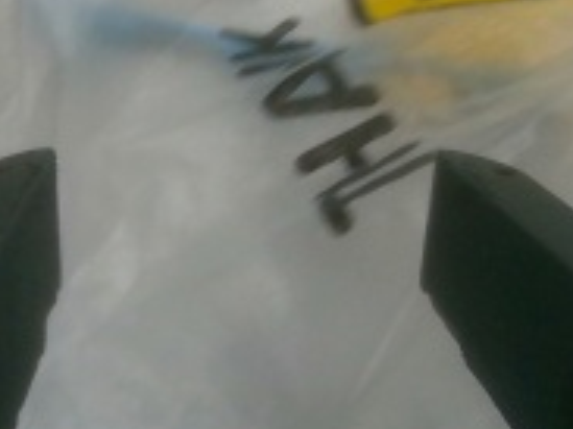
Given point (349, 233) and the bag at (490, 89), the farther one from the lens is the bag at (490, 89).
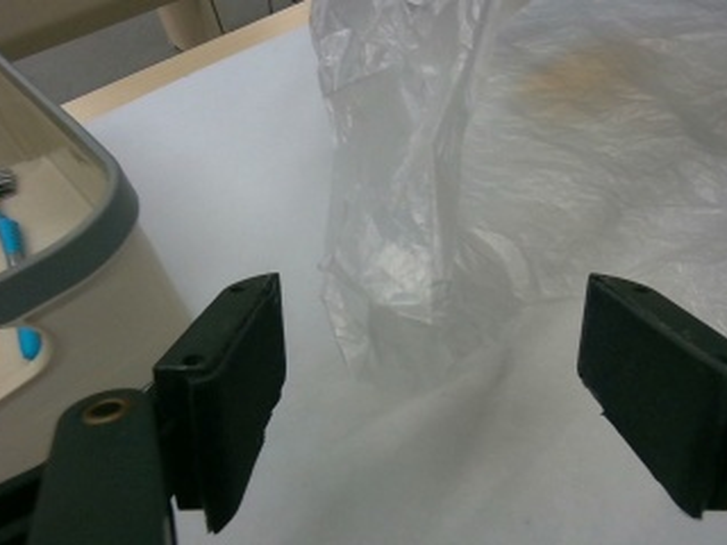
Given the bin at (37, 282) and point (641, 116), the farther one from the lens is point (641, 116).
